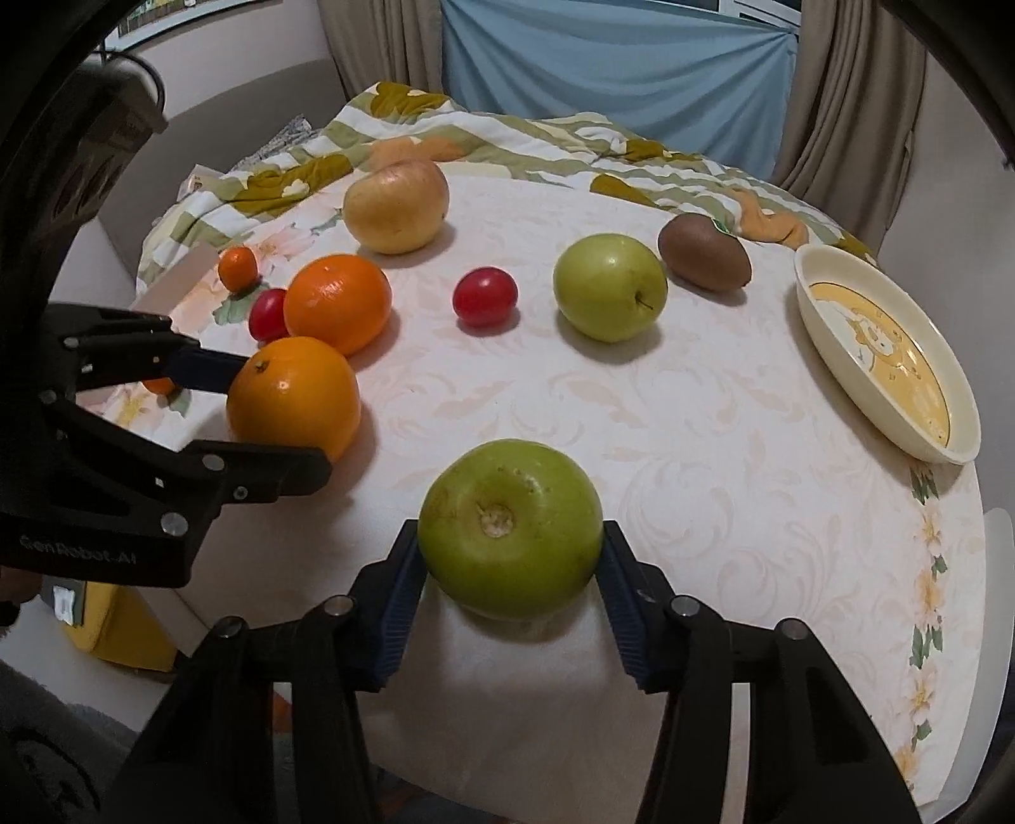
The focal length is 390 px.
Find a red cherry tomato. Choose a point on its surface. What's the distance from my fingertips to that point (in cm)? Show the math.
Where the fingertips would meet: at (511, 541), depth ≈ 12.9 cm
Red cherry tomato: at (484, 298), depth ≈ 17.9 cm
Ahead = object depth − fingertip depth = 17.9 − 12.9 = 5.0 cm
Right of the fingertips ≈ -1.3 cm
Down from the fingertips ≈ -10.1 cm
Straight-line distance = √(ahead² + right² + down²) = √(5.0² + (-1.3)² + (-10.1)²) = 11.3 cm
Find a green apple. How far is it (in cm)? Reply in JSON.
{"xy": [509, 536], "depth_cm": 9.0}
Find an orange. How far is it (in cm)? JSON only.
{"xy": [340, 296], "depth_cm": 16.0}
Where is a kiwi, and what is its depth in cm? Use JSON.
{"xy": [699, 253], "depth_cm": 19.2}
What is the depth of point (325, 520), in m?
0.140
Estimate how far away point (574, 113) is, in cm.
109.3
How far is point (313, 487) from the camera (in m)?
0.124
